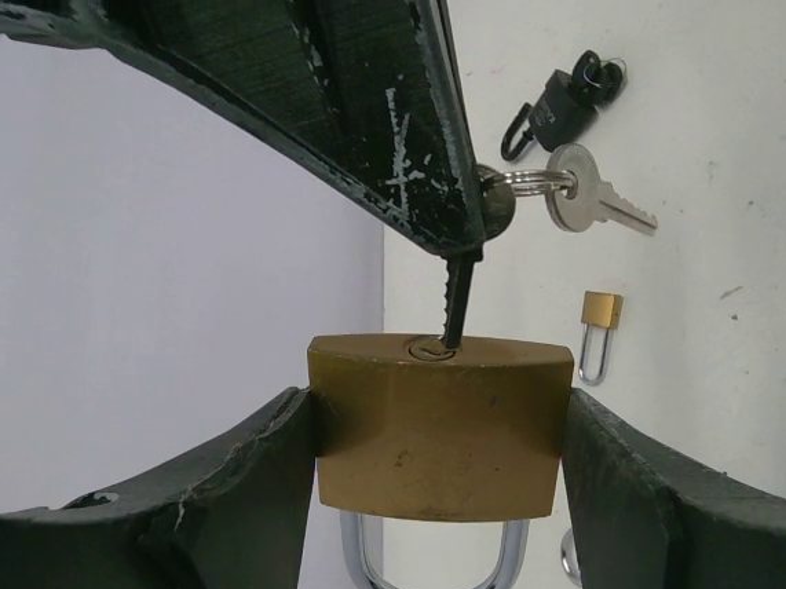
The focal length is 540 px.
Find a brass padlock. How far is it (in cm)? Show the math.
Pixel: (438, 434)
Edge pixels: (324, 424), (562, 433)
Apparent span = √((562 − 324)² + (433 − 424)²) = 238 px
Real span ≈ 6.1 cm
Depth = focal length × real span / apparent span = 540 × 6.1 / 238 = 13.8 cm
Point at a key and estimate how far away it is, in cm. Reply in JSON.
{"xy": [588, 202], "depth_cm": 12.3}
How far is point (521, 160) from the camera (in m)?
0.526
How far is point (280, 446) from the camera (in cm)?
10.7
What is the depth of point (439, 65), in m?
0.100
